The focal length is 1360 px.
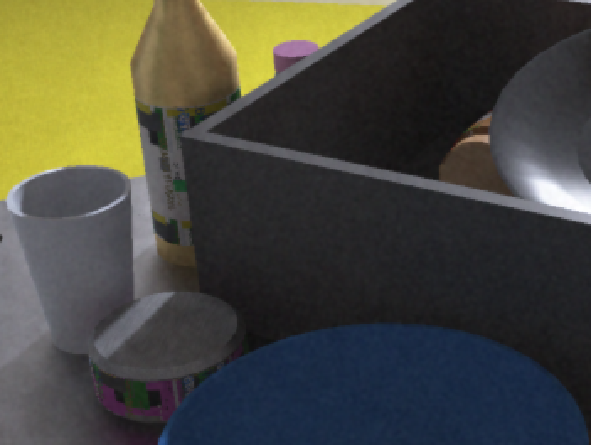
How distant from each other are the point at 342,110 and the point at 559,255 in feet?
0.87

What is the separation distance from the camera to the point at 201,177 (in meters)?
0.76

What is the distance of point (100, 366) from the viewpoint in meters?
0.72

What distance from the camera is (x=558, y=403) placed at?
25.26 inches

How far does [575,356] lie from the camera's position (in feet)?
2.21

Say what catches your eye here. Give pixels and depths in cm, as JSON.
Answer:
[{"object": "can", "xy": [162, 351], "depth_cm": 72.6}, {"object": "bottle", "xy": [177, 95], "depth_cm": 81.8}, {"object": "cup", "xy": [76, 248], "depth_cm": 75.4}]

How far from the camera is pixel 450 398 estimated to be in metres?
0.69

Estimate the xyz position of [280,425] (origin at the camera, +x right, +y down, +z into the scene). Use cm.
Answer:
(-0.7, 10.2, 68.8)

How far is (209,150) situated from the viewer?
75.1 centimetres

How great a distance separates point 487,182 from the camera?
0.85 m

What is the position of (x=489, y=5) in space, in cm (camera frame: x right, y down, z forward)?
(13.6, -15.3, 94.8)

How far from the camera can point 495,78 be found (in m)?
0.97
